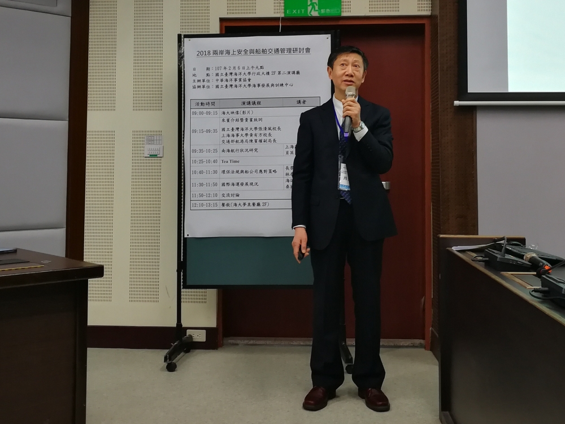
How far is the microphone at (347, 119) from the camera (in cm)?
194.0
